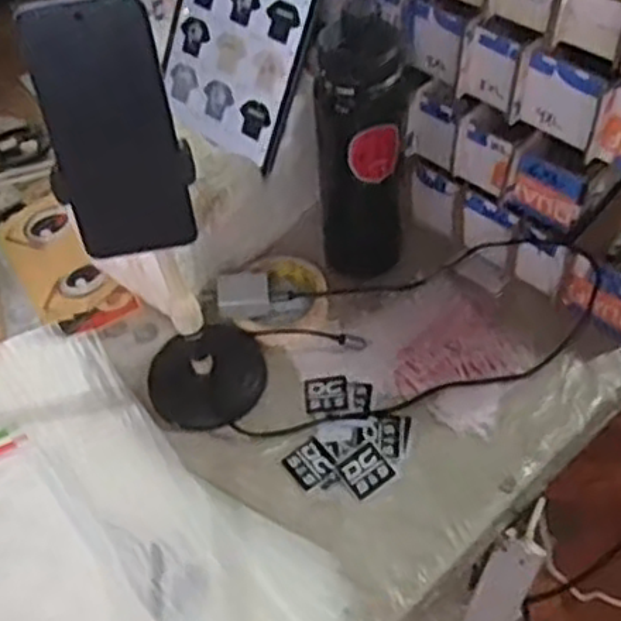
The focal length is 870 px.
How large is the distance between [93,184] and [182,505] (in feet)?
0.972

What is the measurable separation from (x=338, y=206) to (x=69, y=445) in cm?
32.7

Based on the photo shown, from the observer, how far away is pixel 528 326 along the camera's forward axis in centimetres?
81.9

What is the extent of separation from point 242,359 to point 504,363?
245 mm

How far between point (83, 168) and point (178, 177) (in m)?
0.059

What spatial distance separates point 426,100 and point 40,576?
53.3 cm

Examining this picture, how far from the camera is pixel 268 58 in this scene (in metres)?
0.817

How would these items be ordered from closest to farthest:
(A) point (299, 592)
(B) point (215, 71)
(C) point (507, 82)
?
(A) point (299, 592)
(C) point (507, 82)
(B) point (215, 71)

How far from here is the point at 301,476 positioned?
0.742m

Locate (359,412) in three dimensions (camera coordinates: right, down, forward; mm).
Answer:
(44, 92, 780)

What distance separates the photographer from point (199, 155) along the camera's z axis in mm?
840

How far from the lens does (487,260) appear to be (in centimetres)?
88.3

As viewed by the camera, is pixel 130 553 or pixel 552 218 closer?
pixel 130 553

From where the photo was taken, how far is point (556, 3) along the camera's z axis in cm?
66.3

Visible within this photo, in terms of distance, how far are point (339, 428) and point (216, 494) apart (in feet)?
0.401

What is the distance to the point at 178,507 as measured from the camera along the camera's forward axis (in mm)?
723

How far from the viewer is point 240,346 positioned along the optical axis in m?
0.831

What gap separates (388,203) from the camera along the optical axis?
82.7 cm

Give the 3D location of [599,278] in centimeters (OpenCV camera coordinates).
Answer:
(26.0, -2.9, 77.3)

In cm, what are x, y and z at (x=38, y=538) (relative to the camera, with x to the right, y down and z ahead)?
(-21.8, 18.3, 70.0)

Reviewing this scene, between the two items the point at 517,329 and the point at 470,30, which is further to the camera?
the point at 517,329

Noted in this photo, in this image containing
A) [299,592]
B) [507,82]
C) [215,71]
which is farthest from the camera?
[215,71]

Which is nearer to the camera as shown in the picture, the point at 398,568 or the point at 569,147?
the point at 398,568
